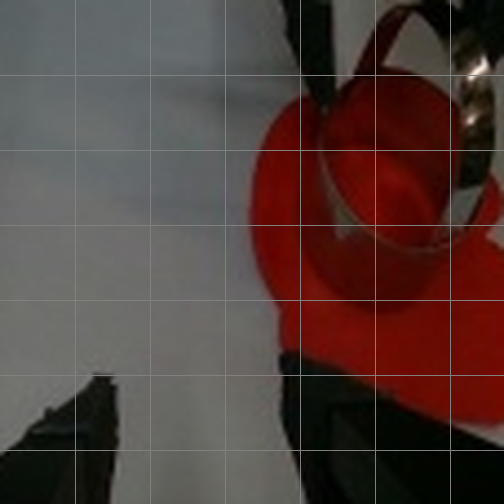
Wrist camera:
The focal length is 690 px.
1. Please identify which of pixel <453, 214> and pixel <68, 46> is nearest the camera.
Pixel <453, 214>.
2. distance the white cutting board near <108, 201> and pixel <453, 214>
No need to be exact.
11 centimeters.
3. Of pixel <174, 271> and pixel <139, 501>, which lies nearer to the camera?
Pixel <139, 501>.
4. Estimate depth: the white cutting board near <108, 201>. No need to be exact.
24 centimeters.
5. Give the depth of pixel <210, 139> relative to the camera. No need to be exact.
26 centimeters.
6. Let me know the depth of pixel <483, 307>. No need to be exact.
25 centimeters.
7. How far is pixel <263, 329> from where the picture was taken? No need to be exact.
23 centimeters.
